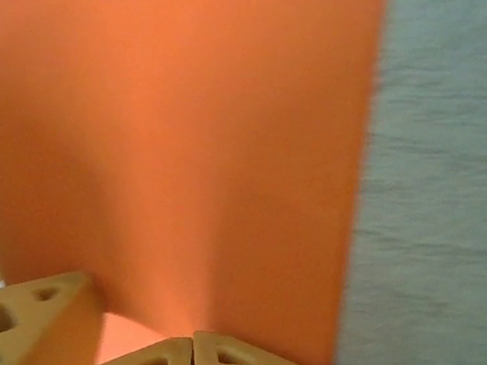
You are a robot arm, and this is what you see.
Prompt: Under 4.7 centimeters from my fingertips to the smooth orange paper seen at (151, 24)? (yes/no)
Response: No

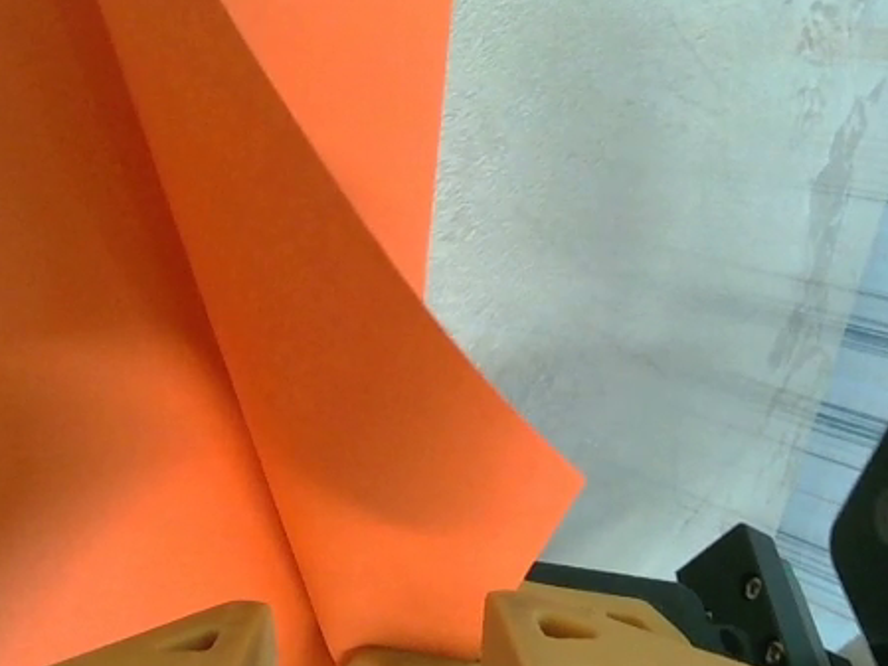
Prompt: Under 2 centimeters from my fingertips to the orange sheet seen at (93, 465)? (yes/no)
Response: No

